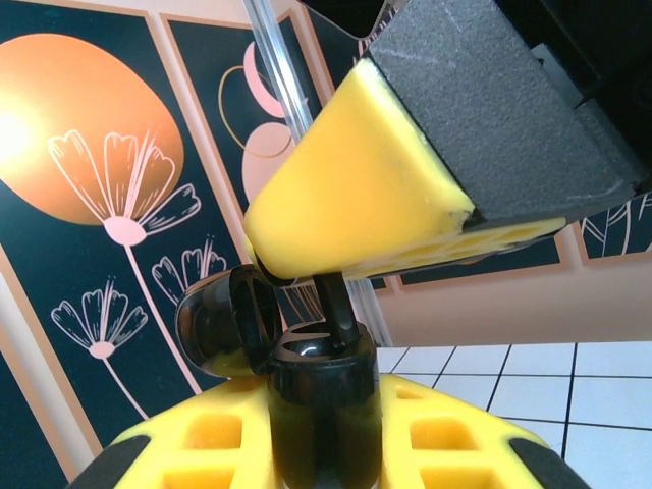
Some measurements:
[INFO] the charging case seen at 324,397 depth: 2.5 inches
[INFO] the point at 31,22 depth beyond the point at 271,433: 17.5 inches
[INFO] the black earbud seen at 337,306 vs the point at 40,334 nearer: The black earbud seen at 337,306
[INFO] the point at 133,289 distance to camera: 21.7 inches
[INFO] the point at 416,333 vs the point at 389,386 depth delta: 32.0 inches
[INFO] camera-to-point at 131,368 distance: 20.8 inches
